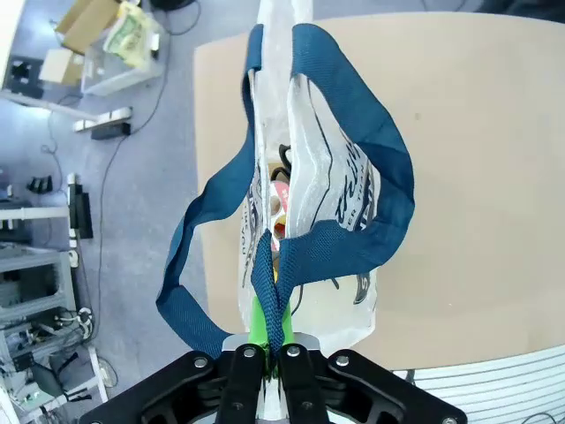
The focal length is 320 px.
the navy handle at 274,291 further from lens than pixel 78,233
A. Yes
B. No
B.
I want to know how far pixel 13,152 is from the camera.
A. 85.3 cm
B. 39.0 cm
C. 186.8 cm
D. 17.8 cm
C.
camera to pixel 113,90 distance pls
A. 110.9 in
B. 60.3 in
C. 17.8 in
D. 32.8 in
B.
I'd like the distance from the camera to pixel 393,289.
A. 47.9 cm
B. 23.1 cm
A.
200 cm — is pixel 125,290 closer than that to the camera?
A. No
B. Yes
B.
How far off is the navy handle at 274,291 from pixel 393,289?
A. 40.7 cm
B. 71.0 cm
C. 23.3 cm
A.
